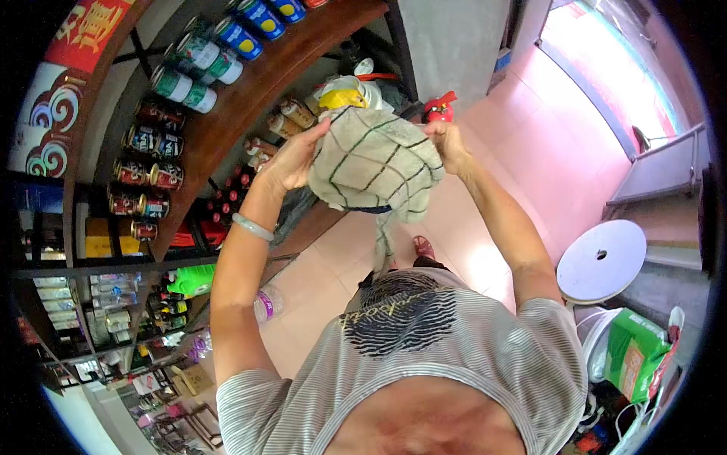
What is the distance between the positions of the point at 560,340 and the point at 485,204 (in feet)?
0.78

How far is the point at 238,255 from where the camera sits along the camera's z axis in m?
0.28

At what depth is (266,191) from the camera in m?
0.30

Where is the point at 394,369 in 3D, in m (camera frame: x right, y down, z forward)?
(0.032, 0.145, 0.192)

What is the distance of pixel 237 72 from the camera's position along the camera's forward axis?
0.41 meters

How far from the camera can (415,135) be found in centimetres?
32.8

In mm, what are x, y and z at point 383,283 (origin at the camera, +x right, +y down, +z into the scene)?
(42, 123, 440)

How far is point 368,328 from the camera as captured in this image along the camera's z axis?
0.874ft

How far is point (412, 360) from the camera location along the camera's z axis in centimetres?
19.7

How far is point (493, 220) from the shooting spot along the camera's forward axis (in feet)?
1.06

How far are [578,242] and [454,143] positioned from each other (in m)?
1.44

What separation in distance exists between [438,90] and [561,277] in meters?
1.18

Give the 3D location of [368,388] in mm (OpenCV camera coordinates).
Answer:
(6, 157, 176)

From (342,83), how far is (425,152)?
0.53m

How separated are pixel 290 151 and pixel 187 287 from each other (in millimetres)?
1123

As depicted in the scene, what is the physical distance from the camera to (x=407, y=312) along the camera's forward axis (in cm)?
28.1

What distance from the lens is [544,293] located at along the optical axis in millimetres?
219
